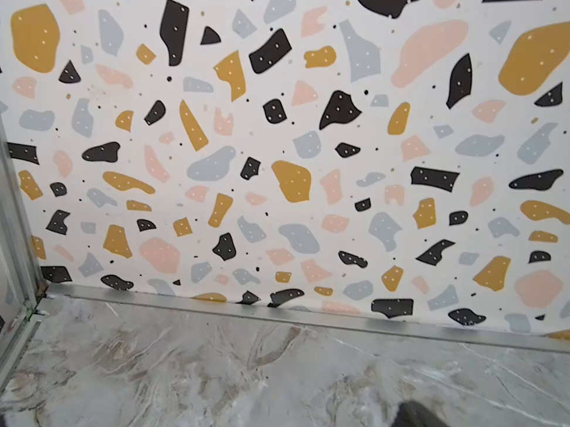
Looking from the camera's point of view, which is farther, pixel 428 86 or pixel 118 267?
pixel 118 267

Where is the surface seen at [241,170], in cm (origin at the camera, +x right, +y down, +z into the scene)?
(-5.4, -4.7, 46.5)

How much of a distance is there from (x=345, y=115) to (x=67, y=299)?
1.406 ft

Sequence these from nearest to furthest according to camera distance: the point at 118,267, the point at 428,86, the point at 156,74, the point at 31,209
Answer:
the point at 156,74, the point at 428,86, the point at 31,209, the point at 118,267

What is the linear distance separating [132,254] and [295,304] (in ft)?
0.80

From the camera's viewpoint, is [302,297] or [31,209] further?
[302,297]

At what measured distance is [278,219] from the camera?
0.51 m

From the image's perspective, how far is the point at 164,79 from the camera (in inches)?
15.73

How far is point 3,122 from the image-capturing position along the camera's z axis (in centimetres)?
40.6

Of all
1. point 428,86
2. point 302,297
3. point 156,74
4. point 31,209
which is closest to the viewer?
point 156,74

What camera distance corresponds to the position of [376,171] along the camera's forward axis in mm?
481

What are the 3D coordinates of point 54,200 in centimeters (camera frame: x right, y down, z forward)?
(-30.2, -1.5, 46.7)

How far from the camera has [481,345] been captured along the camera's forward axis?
577mm

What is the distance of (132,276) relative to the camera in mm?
541

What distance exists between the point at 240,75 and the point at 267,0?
71 mm

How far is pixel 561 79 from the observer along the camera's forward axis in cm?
44.3

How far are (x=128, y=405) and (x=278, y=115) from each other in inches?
13.45

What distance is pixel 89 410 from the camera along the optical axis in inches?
15.91

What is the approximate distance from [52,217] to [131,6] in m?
0.28

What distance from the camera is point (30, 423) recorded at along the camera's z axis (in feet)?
1.24

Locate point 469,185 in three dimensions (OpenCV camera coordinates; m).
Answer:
(0.201, -0.031, 0.501)

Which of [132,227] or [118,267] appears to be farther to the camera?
[118,267]

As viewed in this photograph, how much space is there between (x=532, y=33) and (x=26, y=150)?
0.55 metres
